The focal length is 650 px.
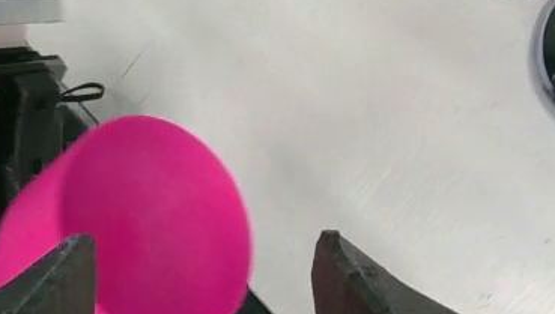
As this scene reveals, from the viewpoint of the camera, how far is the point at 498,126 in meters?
0.484

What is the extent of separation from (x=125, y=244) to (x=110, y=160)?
0.031m

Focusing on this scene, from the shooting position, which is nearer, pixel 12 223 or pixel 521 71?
pixel 12 223

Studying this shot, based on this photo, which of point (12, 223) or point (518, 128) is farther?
point (518, 128)

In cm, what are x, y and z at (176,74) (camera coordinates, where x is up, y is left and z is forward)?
(8.0, 9.9, 62.4)

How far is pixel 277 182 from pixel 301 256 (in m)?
0.066

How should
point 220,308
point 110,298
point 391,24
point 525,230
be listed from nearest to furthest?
point 110,298 < point 220,308 < point 525,230 < point 391,24

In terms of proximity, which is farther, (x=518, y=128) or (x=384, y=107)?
(x=384, y=107)

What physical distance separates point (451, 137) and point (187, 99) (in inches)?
9.67

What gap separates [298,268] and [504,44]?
0.229 meters

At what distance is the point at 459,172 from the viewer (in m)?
0.487

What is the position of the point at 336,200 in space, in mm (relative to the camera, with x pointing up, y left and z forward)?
(-35, -45, 521)

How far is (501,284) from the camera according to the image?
0.456 meters

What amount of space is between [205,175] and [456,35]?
328 millimetres

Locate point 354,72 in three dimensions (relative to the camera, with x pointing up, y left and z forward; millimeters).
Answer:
(69, -62, 545)

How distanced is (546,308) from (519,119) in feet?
0.433

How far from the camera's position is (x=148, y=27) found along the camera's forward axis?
65.6 cm

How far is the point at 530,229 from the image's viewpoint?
1.501 feet

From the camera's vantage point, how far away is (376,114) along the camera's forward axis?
0.526m

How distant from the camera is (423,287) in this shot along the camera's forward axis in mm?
476

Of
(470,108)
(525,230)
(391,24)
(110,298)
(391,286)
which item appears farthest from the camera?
(391,24)

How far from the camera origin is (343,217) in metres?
0.515

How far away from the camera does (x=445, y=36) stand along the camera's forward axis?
519 mm
